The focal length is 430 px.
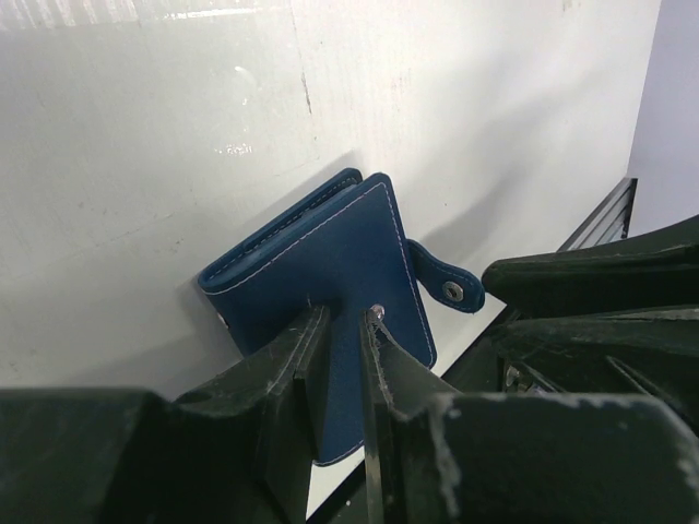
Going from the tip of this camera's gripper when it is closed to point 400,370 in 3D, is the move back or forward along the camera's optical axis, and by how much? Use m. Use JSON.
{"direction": "back", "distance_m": 0.061}

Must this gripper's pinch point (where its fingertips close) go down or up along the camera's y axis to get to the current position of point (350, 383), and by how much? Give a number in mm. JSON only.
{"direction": "down", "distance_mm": 32}

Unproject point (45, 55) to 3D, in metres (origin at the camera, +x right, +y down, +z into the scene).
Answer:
(-0.066, -0.045, 0.090)

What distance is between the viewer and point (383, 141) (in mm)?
178

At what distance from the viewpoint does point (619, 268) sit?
6.59 inches

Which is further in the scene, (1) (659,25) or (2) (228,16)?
(1) (659,25)

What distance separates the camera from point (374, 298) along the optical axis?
0.166m

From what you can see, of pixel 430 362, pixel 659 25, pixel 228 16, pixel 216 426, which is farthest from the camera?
pixel 659 25

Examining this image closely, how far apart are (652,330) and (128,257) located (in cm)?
15.9

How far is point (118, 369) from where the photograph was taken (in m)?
0.119

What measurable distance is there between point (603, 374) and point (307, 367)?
106 millimetres

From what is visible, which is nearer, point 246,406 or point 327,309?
point 246,406

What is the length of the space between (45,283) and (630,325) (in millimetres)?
168

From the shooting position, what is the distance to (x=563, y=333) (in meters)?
0.140

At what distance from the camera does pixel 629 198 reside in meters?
0.587

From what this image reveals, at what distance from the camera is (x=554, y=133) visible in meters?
0.320

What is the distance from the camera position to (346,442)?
182 mm

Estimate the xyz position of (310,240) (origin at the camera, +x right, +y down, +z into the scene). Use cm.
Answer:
(-1.4, -0.8, 13.8)

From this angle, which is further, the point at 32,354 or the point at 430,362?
the point at 430,362

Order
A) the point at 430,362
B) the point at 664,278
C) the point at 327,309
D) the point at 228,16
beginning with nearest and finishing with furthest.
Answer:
the point at 228,16 < the point at 327,309 < the point at 664,278 < the point at 430,362

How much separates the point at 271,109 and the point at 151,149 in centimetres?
4.0

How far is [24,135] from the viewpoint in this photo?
0.091 meters

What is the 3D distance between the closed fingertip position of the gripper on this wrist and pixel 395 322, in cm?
3.7

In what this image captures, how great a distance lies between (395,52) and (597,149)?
337mm

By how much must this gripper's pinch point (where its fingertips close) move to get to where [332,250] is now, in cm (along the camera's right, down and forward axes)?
(-0.3, -2.1, -0.5)

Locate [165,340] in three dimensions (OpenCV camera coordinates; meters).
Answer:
(-0.057, 0.022, 0.128)

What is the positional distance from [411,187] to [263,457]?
0.160 metres
